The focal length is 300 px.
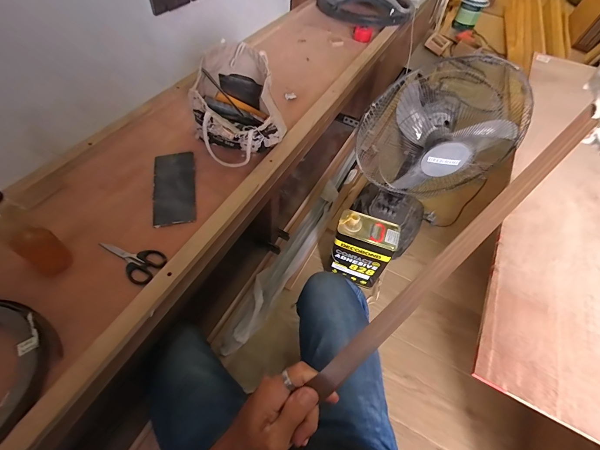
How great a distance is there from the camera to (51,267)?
19.87 inches

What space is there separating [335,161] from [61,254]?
3.231ft

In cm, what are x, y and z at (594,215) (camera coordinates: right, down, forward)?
(64.4, -2.1, 65.3)

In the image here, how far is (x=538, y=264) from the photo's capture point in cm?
57.0

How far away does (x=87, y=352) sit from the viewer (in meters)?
0.415

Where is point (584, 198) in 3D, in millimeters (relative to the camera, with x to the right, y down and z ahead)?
(644, -61, 677)

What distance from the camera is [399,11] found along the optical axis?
1.244m

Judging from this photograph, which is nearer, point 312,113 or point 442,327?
point 312,113

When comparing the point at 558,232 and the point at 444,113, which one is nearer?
the point at 558,232

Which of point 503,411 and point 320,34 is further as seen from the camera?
point 320,34

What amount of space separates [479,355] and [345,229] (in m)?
0.428

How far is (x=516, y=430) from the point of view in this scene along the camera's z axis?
75.3 cm

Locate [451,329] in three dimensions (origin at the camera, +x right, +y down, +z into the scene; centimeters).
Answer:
(47.9, 33.2, 94.7)

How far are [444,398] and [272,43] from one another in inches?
49.48

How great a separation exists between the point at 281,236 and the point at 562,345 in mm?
698

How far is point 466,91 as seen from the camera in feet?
6.149

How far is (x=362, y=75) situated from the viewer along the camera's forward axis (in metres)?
1.007

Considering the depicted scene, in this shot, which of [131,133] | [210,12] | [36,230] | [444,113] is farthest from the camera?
[210,12]

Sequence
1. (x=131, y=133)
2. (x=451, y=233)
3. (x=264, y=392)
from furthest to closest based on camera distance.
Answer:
(x=451, y=233) → (x=131, y=133) → (x=264, y=392)

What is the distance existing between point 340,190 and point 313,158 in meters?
0.202

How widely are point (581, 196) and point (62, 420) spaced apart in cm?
103.7

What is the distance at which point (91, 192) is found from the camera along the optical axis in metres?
0.603

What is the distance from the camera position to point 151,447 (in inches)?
26.38
